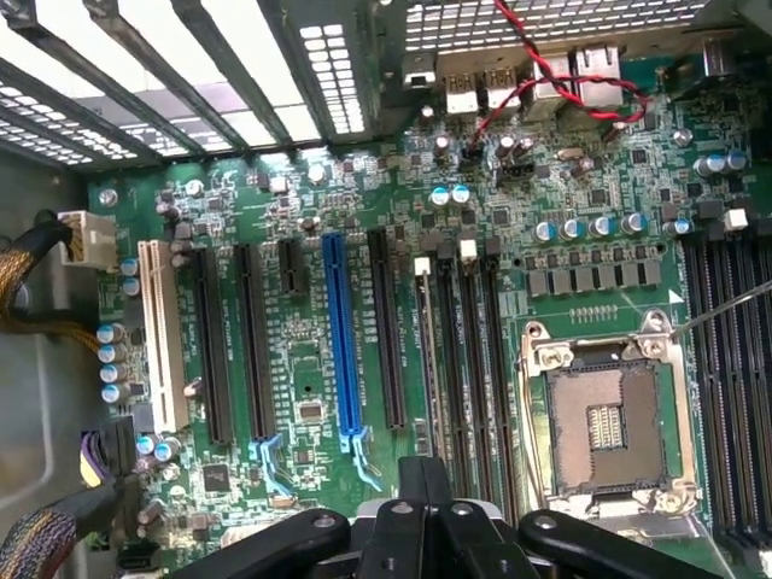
> Turn this photo 90° to the right: does the ram @ (x=427, y=362) end up below or above the CPU socket @ (x=602, y=416)?
A) above
B) below
A)
> In which direction, leftward or rightward from the camera, would a sideways sweep of the CPU socket @ (x=602, y=416) bring it into contact with the ram @ (x=427, y=362)?
A) rightward
B) leftward
B)
